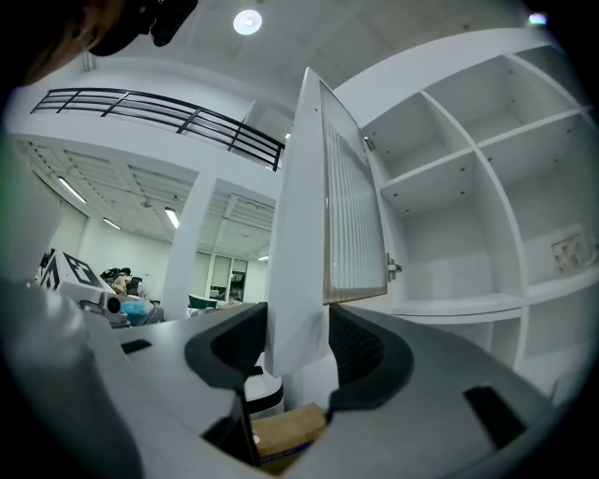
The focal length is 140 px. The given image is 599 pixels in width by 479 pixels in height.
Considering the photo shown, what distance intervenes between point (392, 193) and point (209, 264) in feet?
20.165

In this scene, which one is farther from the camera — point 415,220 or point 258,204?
point 258,204

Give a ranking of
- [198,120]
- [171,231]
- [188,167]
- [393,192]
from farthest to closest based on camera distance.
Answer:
[171,231], [198,120], [188,167], [393,192]

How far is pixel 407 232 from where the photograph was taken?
17.88 inches

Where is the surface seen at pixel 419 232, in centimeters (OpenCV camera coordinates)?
(42.7, -1.5, 41.7)

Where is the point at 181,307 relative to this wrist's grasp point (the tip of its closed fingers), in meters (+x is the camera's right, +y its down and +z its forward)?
(-1.067, 0.586, 0.870)

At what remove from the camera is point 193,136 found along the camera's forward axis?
4.914ft

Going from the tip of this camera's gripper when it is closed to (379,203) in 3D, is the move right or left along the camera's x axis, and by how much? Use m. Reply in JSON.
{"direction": "right", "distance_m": 0.206}

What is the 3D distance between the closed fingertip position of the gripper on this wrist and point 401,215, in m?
0.538

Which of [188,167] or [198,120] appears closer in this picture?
[188,167]

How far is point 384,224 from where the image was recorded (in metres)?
0.309

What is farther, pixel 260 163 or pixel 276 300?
pixel 260 163

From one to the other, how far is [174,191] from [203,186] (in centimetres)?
133.4

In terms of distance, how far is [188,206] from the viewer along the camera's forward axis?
3.853 feet

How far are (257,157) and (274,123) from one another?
1719mm

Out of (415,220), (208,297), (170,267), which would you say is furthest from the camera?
(208,297)

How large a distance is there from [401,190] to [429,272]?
288 mm

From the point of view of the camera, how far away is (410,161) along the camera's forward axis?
477 mm

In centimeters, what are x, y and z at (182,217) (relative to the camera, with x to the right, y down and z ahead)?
(-112.2, -18.5, 112.6)

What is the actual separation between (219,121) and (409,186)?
9.144 ft

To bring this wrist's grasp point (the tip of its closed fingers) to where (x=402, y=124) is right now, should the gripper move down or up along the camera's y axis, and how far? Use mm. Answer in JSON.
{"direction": "up", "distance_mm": 490}

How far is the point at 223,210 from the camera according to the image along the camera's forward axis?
90.30 inches

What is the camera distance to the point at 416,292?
37.8 centimetres

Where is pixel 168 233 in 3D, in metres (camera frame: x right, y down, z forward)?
(-3.675, -0.092, 3.097)

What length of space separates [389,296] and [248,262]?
5848mm

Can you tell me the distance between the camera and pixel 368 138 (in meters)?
0.418

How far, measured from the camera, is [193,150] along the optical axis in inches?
49.72
